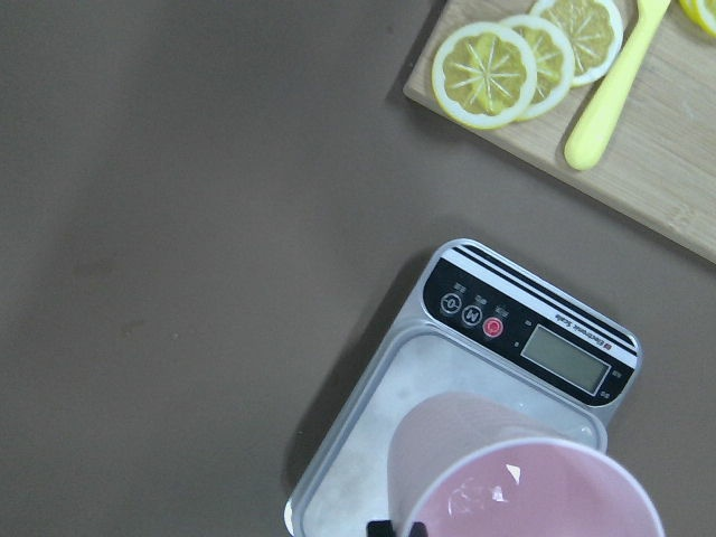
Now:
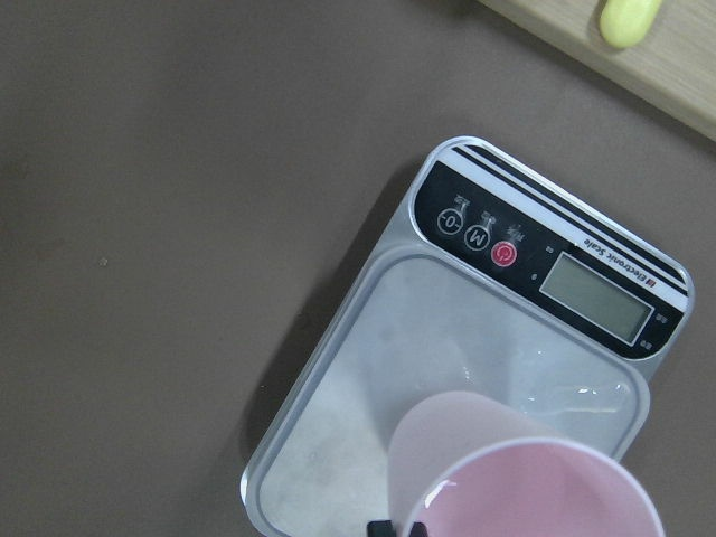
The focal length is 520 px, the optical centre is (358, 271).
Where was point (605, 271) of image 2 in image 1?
[572, 338]
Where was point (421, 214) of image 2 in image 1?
[428, 298]
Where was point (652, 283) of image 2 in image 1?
[609, 347]
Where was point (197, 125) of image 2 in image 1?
[251, 227]
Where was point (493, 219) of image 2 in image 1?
[484, 301]
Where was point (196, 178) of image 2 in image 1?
[250, 268]
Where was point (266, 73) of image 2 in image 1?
[306, 186]
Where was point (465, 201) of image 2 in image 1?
[462, 288]
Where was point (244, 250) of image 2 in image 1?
[287, 323]
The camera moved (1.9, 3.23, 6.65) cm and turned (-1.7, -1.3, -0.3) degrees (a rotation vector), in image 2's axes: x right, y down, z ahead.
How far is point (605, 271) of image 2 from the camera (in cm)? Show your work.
Match in image 1: (572, 338)
Lens distortion: small
Corrected for the turn = (572, 338) rotated by (1.7, 1.3, 0.3) degrees = (585, 324)
Shift in y = 324 − 271 = 53 px
Pixels from centre = 324 − 271 = 53 px
Depth = (focal length × move down − pixels from centre × move ahead) ÷ shift = (520 × 3.23 − 53 × 6.65) ÷ 53 = (1679.6 − 352.45) ÷ 53 = 1327.15 ÷ 53 = 25.0 cm
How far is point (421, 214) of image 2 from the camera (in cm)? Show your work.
Match in image 1: (428, 298)
Lens distortion: small
Corrected for the turn = (428, 298) rotated by (1.7, 1.3, 0.3) degrees = (440, 283)
Shift in y = 283 − 214 = 69 px
Pixels from centre = 283 − 271 = 12 px
Depth = (focal length × move down − pixels from centre × move ahead) ÷ shift = (520 × 3.23 − 12 × 6.65) ÷ 69 = (1679.6 − 79.8) ÷ 69 = 1599.8 ÷ 69 = 23.2 cm
